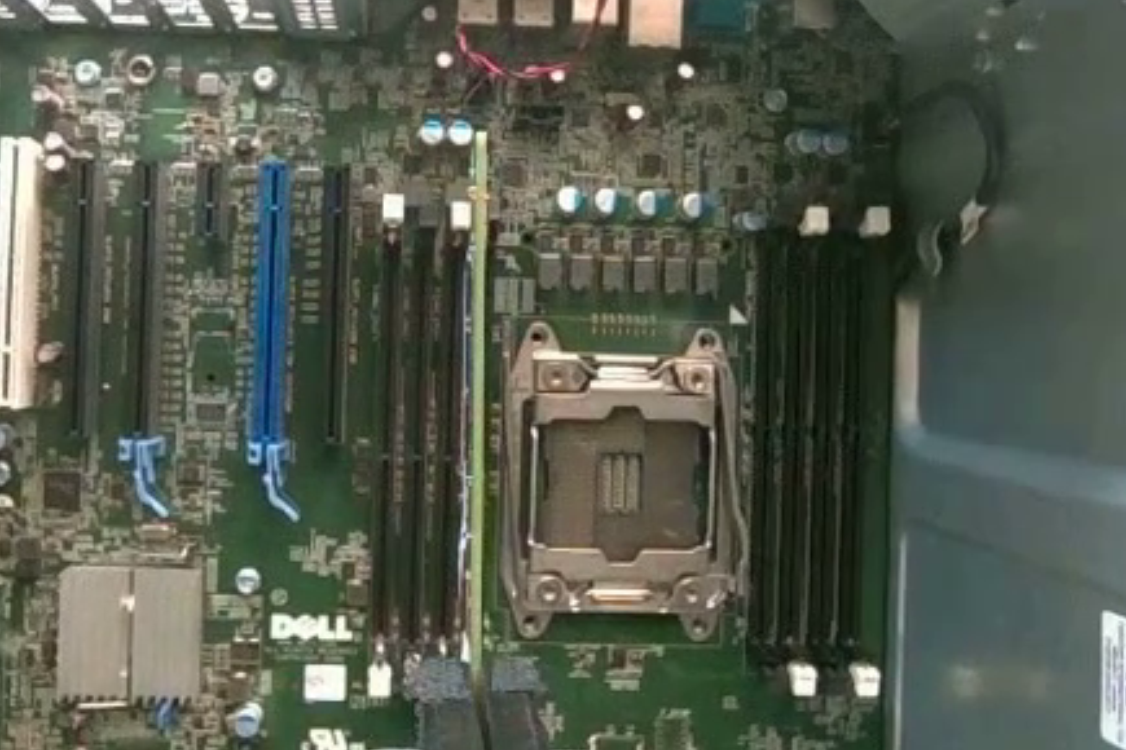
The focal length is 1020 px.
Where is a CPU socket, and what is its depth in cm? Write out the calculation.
Position in the image: (622, 518)
Edges: (625, 355), (625, 611)
Size in the image = 611 − 355 = 256 px
True size ≈ 8.3 cm
Depth = focal length × true size / size in the image = 1020 × 8.3 / 256 = 33.1 cm
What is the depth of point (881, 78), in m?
0.342
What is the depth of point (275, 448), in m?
0.325
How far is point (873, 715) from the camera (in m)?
0.337
